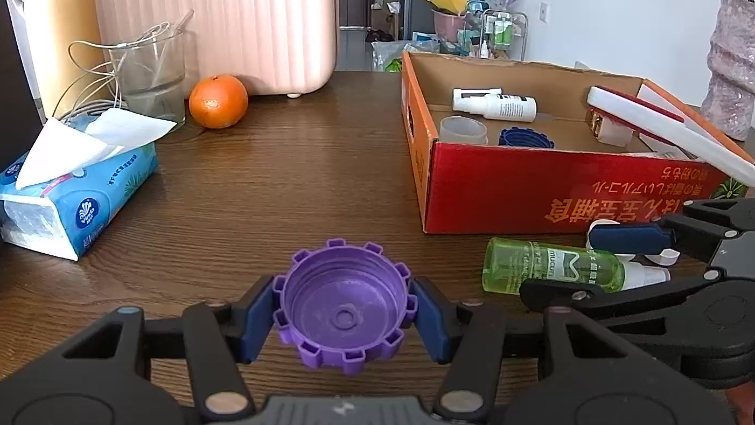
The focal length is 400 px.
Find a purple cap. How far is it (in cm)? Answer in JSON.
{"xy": [346, 305], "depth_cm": 14.8}
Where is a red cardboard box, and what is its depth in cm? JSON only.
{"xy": [469, 188], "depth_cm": 24.7}
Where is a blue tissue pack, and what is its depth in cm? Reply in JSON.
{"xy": [56, 217], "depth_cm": 22.1}
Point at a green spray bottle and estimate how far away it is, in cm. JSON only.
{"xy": [510, 261], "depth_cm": 20.8}
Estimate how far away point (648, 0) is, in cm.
87.3
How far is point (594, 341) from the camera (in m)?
0.077
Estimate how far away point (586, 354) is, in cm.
7.8
